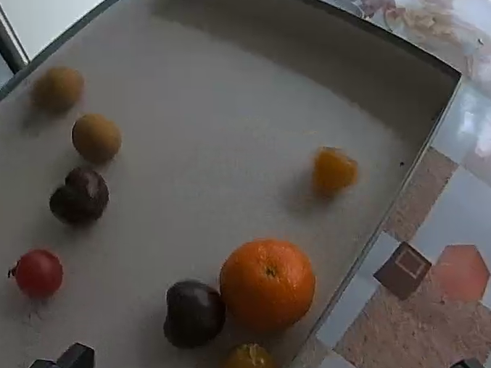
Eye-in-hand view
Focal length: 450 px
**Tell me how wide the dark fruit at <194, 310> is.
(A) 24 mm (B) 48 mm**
(A)

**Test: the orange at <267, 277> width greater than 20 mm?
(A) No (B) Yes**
(B)

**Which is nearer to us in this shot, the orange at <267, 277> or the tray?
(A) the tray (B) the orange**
(B)

